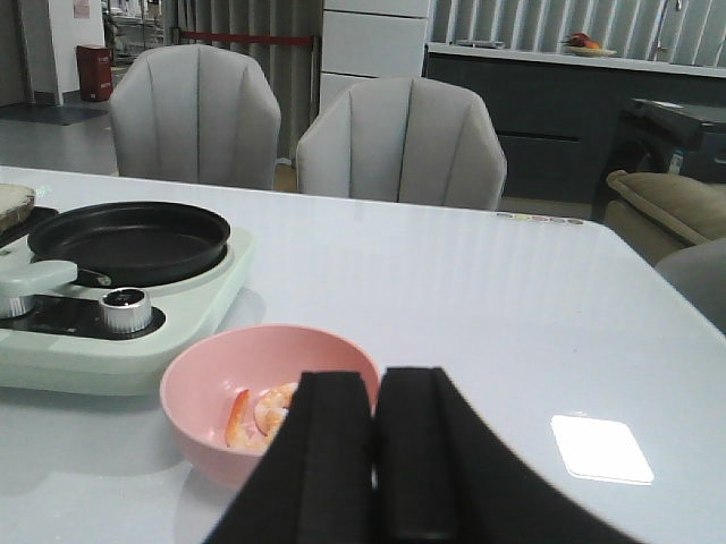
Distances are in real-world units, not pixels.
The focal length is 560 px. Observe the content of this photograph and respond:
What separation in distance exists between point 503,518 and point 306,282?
0.541 metres

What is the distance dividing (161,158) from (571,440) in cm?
158.8

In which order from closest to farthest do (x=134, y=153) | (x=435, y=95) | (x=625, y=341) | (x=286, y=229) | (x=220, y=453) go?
(x=220, y=453)
(x=625, y=341)
(x=286, y=229)
(x=435, y=95)
(x=134, y=153)

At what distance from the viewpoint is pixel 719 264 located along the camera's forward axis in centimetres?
66.8

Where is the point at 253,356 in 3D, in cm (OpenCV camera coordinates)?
(-7.4, 6.8, 39.0)

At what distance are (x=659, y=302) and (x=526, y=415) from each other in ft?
0.998

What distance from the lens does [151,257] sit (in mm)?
497

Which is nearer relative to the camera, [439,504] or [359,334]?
[439,504]

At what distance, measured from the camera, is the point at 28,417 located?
38.1cm

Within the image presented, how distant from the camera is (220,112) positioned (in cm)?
173.4

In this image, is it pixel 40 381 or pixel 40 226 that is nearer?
pixel 40 381

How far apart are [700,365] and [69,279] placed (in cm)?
53.3

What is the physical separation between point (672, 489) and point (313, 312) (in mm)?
322

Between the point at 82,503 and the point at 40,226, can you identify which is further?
the point at 40,226

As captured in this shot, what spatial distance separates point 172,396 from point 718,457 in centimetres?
37.8

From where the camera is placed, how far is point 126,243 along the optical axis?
52.5 cm

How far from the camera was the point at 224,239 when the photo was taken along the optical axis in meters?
0.487

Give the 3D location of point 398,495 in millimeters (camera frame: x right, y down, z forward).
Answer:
(6, 34, 81)

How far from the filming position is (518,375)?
47.7cm

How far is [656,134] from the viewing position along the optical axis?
73.29 inches

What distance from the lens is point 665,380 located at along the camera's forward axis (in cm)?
49.0

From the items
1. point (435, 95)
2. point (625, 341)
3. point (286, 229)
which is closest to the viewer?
point (625, 341)

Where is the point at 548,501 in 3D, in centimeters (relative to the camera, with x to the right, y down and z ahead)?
(2.5, 3.2, 7.5)
